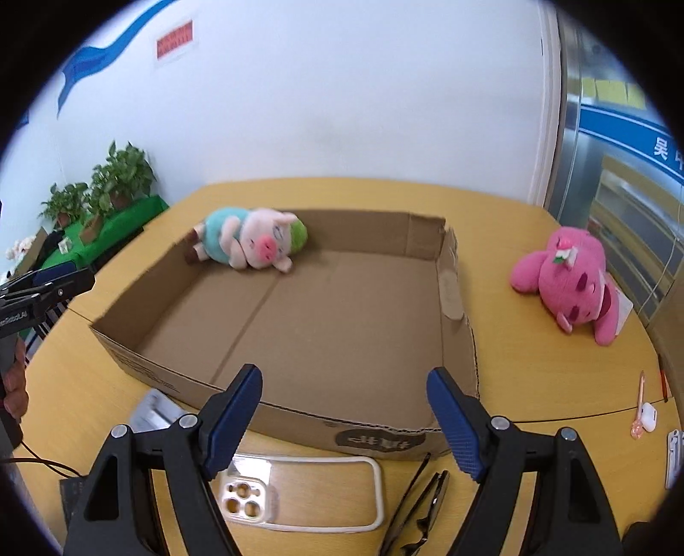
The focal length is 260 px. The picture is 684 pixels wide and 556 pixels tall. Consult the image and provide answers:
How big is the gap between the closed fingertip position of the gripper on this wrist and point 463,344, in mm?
152

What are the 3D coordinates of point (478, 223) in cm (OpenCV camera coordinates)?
(33.3, -17.9, 57.6)

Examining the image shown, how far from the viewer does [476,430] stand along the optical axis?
0.071 m

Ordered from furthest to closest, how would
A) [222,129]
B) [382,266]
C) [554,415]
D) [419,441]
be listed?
[222,129], [382,266], [554,415], [419,441]

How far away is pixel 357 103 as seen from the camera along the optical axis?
68.0 cm

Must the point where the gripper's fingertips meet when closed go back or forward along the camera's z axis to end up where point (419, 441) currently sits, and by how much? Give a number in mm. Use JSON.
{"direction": "forward", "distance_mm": 35}

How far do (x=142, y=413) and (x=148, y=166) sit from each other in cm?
126.1

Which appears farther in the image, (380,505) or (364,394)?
(364,394)

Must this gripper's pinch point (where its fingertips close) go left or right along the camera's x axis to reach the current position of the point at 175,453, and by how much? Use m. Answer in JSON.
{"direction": "left", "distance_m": 0.051}

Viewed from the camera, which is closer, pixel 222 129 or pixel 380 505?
pixel 380 505

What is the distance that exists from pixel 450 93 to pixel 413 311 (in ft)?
2.424

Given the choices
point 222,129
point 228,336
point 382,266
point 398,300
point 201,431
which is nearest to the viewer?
point 201,431

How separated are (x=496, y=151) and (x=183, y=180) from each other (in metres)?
1.291

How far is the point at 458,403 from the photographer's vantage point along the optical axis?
0.281 feet

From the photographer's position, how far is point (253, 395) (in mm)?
102

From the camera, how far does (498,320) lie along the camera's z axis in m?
0.337

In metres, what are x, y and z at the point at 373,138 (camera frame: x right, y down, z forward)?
(0.098, -0.520, 0.755)

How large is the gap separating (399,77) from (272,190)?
22.21 inches

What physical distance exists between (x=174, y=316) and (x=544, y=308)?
60.9 centimetres

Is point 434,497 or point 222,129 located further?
point 222,129

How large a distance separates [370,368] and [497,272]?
313 millimetres

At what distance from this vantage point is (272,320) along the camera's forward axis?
1.137ft

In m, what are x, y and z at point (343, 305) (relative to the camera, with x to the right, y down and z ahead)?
(-0.002, 0.013, 0.364)

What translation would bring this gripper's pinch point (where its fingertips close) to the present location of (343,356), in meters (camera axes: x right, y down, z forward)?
(-0.001, 0.034, 0.172)

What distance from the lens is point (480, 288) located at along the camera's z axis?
392 millimetres

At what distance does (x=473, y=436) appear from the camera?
0.069 metres

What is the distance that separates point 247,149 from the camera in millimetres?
841
